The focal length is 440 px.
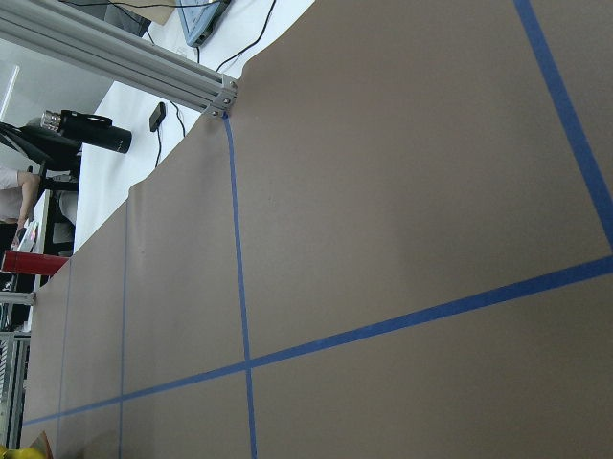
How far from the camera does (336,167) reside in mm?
462

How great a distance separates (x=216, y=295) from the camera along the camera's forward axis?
59.9cm

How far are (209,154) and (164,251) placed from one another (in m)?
0.191

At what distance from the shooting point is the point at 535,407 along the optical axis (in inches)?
11.17

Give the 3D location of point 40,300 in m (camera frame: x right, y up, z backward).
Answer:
(-0.846, -0.232, -1.400)

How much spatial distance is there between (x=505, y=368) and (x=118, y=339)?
0.742m

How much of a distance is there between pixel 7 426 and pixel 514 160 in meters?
2.134

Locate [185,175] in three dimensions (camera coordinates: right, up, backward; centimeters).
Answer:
(-20.2, 8.8, -73.6)

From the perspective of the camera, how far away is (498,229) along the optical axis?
322mm

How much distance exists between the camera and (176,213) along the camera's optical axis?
738 mm

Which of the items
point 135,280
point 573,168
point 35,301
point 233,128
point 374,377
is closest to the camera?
point 573,168

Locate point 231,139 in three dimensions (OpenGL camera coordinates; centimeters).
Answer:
(-10.9, 12.9, -64.0)

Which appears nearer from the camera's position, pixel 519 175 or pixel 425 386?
pixel 519 175

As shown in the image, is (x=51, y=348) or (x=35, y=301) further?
(x=35, y=301)

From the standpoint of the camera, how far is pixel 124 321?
832 mm

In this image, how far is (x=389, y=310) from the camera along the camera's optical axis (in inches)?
15.05

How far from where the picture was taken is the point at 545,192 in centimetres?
30.1

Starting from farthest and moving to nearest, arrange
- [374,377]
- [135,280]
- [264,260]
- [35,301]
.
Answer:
1. [35,301]
2. [135,280]
3. [264,260]
4. [374,377]

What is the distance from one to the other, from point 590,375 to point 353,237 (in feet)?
0.725

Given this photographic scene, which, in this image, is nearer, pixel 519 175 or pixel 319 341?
pixel 519 175

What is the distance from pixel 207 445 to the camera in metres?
0.559

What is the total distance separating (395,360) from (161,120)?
977 mm

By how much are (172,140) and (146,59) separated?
1.718ft
